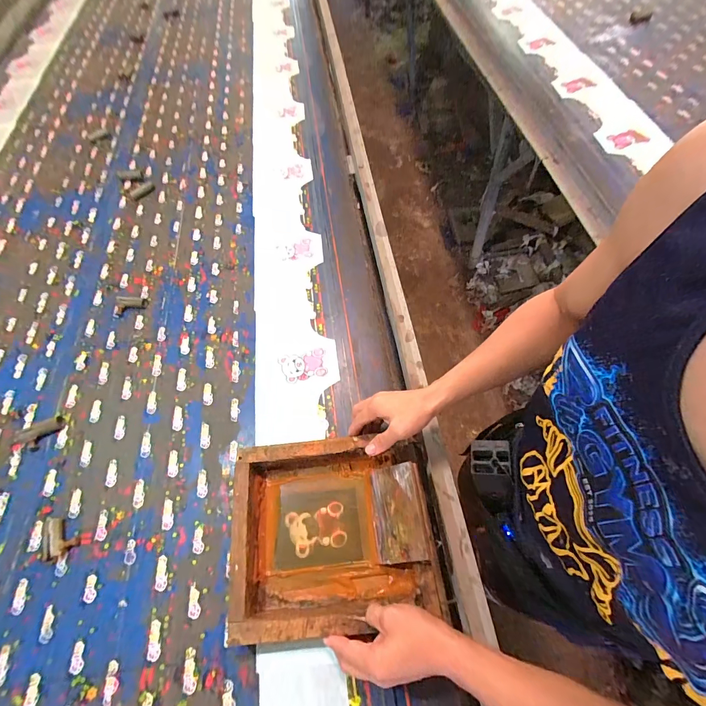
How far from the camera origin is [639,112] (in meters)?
0.875

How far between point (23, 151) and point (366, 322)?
3.575ft

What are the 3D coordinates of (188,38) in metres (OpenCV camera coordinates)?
(-0.551, -1.056, 1.120)

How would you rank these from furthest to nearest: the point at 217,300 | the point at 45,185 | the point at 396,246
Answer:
the point at 396,246, the point at 45,185, the point at 217,300

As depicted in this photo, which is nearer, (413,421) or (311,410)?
(413,421)

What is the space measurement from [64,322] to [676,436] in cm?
93.8

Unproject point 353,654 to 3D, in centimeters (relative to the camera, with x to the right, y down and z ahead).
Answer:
(0.1, 33.8, 37.4)

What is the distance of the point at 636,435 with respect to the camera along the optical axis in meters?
0.256

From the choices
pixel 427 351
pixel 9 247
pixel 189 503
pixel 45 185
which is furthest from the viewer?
pixel 427 351

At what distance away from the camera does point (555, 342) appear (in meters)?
0.439

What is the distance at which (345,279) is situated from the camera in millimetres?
723

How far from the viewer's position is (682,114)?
86.6 centimetres

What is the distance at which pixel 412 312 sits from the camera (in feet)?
5.711

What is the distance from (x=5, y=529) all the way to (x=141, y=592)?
9.90 inches

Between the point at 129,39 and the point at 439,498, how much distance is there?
171.4 centimetres

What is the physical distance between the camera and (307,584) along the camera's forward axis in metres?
0.465

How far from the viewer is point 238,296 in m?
0.688

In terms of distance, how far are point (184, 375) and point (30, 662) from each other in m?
0.426

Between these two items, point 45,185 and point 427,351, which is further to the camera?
point 427,351

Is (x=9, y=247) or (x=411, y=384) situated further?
(x=9, y=247)

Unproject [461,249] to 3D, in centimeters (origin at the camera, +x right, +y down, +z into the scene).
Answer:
(64.0, -61.1, 197.3)

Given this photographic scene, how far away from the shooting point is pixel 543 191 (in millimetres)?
1904

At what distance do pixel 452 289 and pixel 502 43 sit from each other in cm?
101.4
